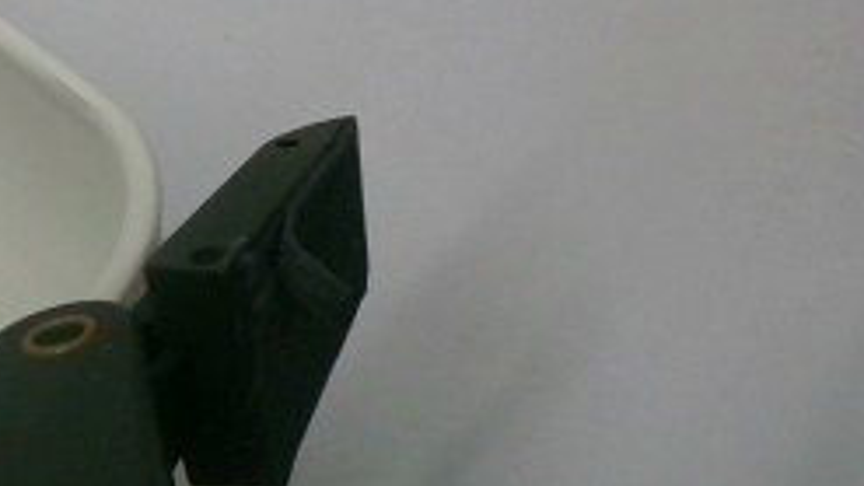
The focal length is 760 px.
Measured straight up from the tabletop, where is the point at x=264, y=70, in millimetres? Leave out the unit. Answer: 0
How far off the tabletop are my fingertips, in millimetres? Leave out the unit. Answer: 82
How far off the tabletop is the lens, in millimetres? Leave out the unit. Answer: 171
